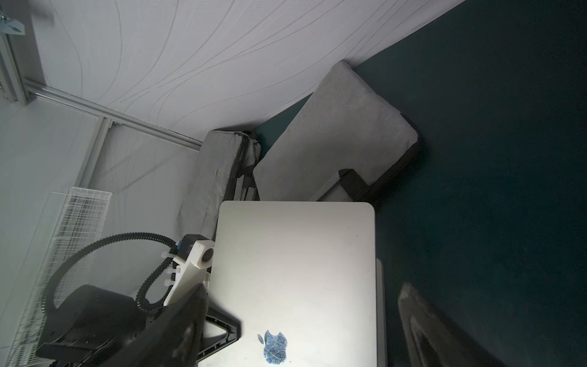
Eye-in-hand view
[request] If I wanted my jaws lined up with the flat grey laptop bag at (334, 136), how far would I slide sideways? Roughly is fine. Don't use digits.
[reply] seven centimetres to the right
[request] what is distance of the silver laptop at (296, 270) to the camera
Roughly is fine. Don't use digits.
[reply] twenty-three centimetres
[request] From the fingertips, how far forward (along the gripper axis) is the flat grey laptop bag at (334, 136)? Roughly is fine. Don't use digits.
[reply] thirty-seven centimetres
